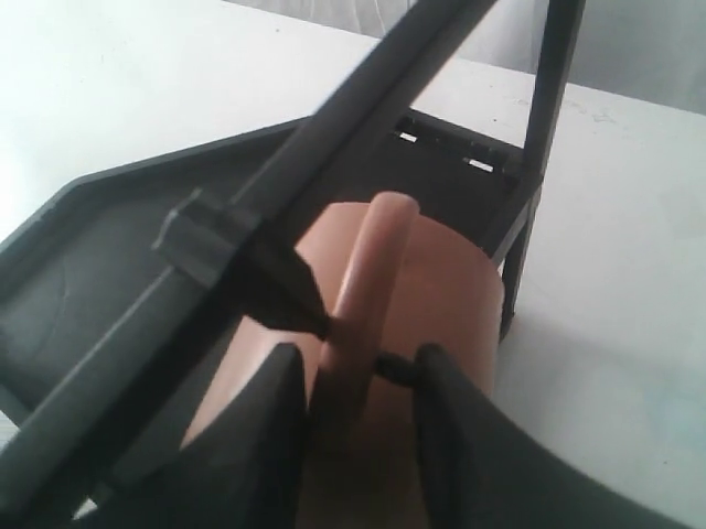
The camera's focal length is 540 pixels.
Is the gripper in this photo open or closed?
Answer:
It is partly closed, with its finger tips on either side of a handle.
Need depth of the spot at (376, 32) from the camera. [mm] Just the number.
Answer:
701
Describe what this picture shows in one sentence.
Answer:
A close-up shows dark gripper fingers on either side of the handle of a salmon-pink mug, with a black rack-like frame and a pale surface around it.
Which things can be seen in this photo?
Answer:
A pink mug, a black rack-like frame with a dark tray, dark gripper fingers and a pale surface.
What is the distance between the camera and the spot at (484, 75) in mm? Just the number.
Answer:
584
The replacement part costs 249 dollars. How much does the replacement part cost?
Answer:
249 dollars
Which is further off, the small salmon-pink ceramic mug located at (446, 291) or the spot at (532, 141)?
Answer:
spot at (532, 141)
